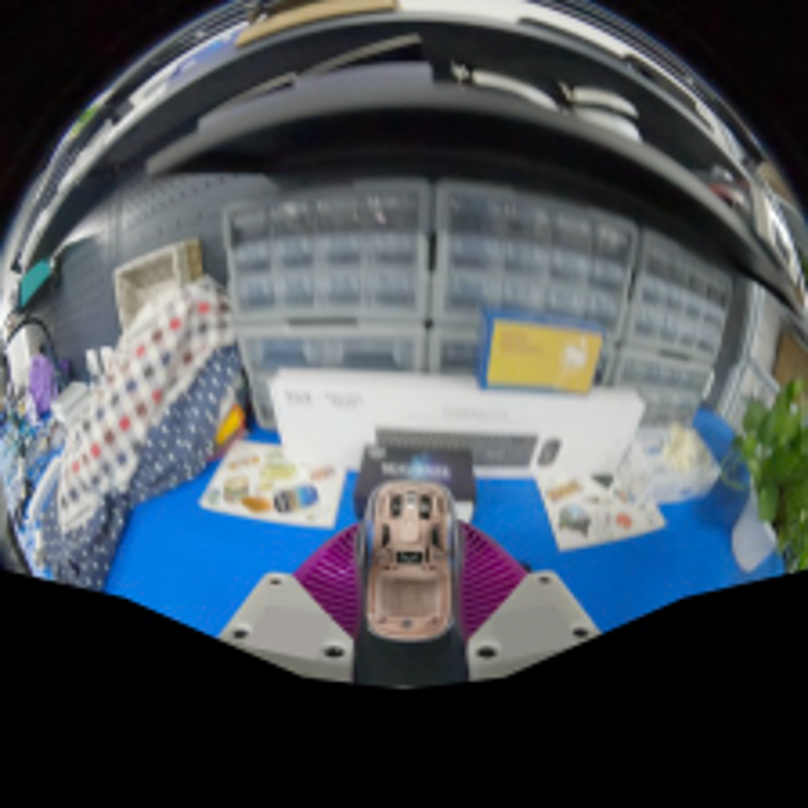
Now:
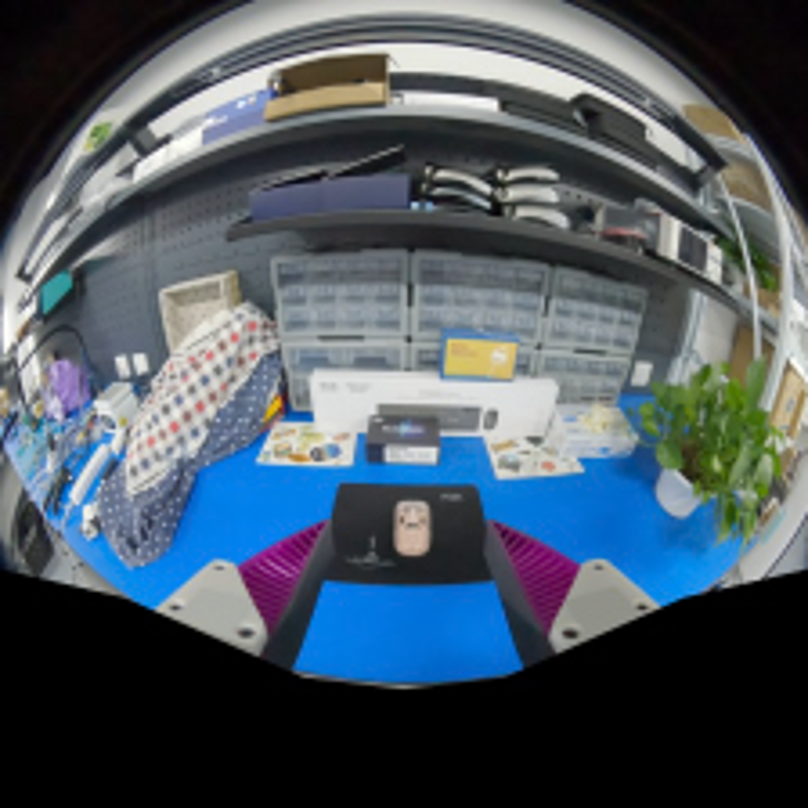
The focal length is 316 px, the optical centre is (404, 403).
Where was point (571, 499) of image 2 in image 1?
[653, 570]
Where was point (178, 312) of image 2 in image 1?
[137, 296]
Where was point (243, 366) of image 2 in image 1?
[189, 364]
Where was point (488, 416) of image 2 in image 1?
[547, 448]
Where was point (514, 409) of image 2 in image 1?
[583, 437]
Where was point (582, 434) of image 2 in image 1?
[668, 473]
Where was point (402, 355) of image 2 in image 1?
[417, 349]
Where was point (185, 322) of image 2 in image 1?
[145, 309]
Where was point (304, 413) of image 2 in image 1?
[273, 432]
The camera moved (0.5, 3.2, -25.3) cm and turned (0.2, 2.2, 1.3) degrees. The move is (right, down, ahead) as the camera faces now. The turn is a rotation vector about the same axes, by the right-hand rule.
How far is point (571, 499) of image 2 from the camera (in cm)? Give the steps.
Match in image 1: (653, 570)
Lens distortion: too large to triangulate
Depth by eye ≈ 53.6 cm
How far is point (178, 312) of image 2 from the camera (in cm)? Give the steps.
Match in image 1: (137, 296)
Lens distortion: too large to triangulate
Depth by eye ≈ 75.0 cm
